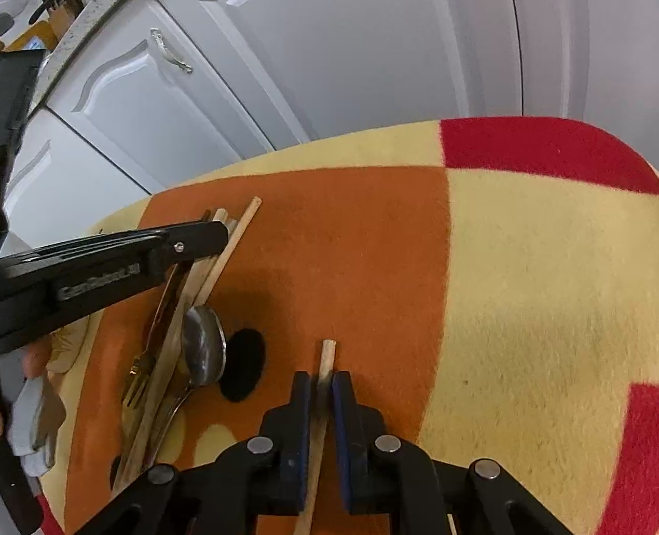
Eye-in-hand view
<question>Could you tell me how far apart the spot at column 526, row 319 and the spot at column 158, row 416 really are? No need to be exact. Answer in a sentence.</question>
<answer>The distance from the spot at column 526, row 319 to the spot at column 158, row 416 is 19 centimetres.</answer>
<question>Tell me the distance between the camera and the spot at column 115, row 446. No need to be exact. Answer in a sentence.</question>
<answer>Relative to the camera, the spot at column 115, row 446 sits at a depth of 15 centimetres.</answer>
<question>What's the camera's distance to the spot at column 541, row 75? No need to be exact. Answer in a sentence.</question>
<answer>From where the picture was taken, the spot at column 541, row 75 is about 31 centimetres away.</answer>
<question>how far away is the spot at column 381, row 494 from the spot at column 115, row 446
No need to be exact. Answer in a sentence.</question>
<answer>The real-world distance between the spot at column 115, row 446 and the spot at column 381, row 494 is approximately 19 centimetres.</answer>
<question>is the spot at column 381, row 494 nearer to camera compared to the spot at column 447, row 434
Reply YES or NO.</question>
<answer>YES</answer>
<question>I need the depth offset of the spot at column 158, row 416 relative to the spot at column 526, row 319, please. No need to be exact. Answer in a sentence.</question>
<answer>The spot at column 158, row 416 is farther from the camera than the spot at column 526, row 319 by 4 centimetres.</answer>
